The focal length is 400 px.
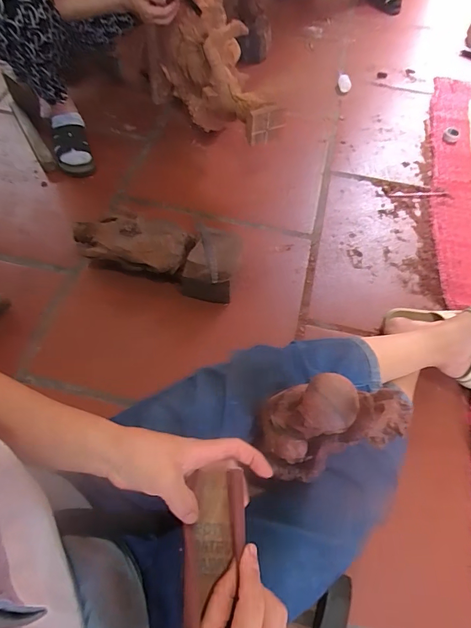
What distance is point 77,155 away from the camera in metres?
1.02

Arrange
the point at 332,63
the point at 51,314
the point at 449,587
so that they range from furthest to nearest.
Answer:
the point at 332,63, the point at 51,314, the point at 449,587

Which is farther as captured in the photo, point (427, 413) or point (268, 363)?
point (427, 413)

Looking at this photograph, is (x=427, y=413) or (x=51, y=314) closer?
(x=427, y=413)

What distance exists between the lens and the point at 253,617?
0.976 ft

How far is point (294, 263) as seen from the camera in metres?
0.95

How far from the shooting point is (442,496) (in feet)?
2.25

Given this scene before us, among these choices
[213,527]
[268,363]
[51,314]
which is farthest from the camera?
[51,314]

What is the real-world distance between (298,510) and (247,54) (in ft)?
4.54

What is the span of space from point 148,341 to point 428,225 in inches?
30.28

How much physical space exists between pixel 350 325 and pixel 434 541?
41.3cm

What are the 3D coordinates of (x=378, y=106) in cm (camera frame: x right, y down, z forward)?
(46.6, -67.6, 129.5)

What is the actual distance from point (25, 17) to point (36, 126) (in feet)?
1.46

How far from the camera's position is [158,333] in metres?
0.86

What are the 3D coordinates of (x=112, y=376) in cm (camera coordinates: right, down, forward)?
(-25.7, 13.1, 83.4)

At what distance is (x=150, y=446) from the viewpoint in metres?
0.35

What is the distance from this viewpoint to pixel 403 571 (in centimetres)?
63.6

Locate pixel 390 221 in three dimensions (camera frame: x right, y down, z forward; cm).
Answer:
(40.6, -24.2, 104.3)

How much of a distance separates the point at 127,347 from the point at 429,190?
0.92m

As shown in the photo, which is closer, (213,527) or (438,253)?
(213,527)

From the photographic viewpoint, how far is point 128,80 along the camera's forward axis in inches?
50.35

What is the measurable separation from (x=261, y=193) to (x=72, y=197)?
1.619 ft

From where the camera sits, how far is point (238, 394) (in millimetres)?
526
